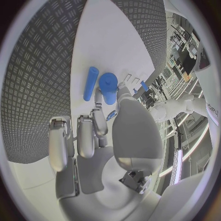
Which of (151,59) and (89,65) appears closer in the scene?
(89,65)

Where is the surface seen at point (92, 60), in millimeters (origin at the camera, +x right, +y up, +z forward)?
(-22, 56, 75)

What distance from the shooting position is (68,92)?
0.092m

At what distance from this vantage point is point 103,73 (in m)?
0.106

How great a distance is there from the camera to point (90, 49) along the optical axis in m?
0.061

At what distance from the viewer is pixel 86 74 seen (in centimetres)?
8.7

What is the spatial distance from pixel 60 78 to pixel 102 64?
0.065m

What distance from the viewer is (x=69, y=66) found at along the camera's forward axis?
6.3 centimetres

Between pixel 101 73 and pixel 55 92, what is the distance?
8.1 centimetres

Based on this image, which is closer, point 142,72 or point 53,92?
point 53,92

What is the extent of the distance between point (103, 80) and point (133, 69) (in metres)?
0.100

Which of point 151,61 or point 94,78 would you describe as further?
point 151,61

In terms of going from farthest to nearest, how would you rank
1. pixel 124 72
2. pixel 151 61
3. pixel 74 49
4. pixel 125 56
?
1. pixel 151 61
2. pixel 124 72
3. pixel 125 56
4. pixel 74 49

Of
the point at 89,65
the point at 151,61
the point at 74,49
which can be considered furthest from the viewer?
the point at 151,61

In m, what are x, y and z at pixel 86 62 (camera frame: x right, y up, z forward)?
(-0.030, 0.052, 0.072)

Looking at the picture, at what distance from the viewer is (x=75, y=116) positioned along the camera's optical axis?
0.157 metres

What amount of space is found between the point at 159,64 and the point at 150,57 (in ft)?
0.599

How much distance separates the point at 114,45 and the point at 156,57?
8.99 inches

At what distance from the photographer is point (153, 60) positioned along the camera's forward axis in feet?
0.566

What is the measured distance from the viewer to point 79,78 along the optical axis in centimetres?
8.5

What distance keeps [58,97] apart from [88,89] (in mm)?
54

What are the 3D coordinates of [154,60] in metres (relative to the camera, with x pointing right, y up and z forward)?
(0.191, 0.165, 0.182)

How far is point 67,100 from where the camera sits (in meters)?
0.103
